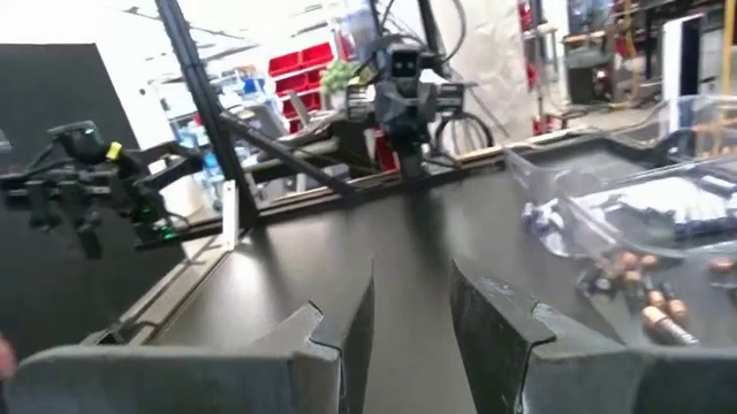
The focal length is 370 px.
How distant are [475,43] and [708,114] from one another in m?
1.636

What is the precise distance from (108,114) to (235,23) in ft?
5.357

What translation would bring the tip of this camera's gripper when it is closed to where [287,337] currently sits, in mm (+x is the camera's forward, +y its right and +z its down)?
(-47, -25, 3)

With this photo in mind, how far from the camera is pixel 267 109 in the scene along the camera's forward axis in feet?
8.506

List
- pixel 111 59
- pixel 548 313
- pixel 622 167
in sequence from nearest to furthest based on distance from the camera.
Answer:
pixel 548 313, pixel 622 167, pixel 111 59

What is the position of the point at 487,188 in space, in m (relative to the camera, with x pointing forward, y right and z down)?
(0.659, 0.203, -0.039)

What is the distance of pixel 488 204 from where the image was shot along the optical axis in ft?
1.949

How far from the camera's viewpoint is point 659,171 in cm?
52.0

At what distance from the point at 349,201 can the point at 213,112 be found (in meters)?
0.315

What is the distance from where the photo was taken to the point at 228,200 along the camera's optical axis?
0.729m

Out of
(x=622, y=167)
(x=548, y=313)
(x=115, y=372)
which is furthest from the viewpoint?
(x=622, y=167)

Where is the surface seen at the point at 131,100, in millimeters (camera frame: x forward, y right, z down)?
(3110, -2016, -920)

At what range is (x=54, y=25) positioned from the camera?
2596 millimetres

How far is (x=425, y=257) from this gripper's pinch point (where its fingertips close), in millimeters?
385

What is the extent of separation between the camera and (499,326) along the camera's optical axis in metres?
0.073

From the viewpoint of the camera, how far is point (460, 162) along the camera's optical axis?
0.785 m

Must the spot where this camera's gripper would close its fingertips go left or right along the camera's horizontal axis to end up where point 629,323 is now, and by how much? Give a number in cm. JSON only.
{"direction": "right", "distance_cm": 19.7}

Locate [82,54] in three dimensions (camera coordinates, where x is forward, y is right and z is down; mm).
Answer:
(2433, -1905, -1023)

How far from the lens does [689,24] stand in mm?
2002

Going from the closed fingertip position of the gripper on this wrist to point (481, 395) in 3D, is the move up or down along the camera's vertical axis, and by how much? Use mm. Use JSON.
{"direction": "down", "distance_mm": 23}

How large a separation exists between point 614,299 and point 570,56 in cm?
402.9

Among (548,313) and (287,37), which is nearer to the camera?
(548,313)

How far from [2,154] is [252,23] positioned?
8.001ft

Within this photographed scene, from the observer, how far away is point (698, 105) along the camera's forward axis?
48.9 cm

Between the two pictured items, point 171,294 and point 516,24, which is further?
point 516,24

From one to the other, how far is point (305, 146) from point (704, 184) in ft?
3.140

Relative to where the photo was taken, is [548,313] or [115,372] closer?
[115,372]
